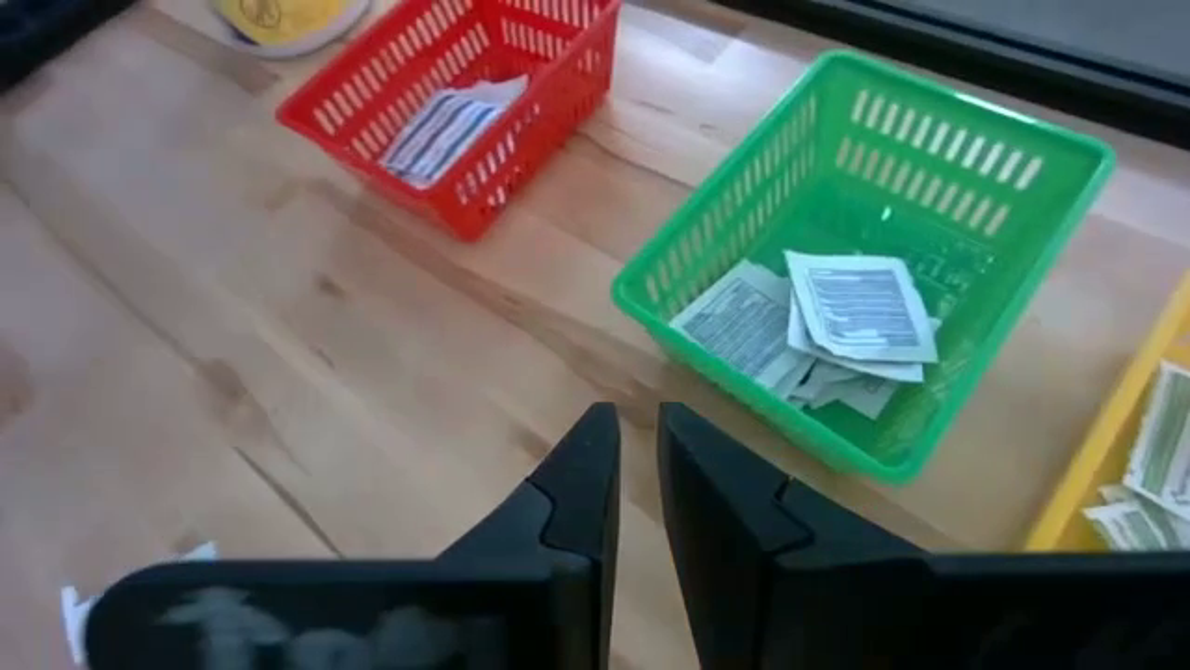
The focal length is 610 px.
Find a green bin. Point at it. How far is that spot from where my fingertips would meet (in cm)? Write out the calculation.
Where the fingertips would meet: at (649, 436), depth ≈ 10.9 cm
Green bin: at (885, 166), depth ≈ 26.9 cm
Ahead = object depth − fingertip depth = 26.9 − 10.9 = 16.0 cm
Right of the fingertips ≈ 12.1 cm
Down from the fingertips ≈ -9.2 cm
Total distance = √(ahead² + right² + down²) = √(16.0² + 12.1² + (-9.2)²) = 22.1 cm
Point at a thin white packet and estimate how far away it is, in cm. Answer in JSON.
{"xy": [861, 304], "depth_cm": 23.2}
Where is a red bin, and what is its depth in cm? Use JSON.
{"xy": [443, 43], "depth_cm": 34.7}
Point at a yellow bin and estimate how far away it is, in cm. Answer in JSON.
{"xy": [1163, 343], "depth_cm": 17.6}
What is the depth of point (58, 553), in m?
0.263
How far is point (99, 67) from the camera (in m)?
0.447
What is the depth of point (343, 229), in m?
0.328
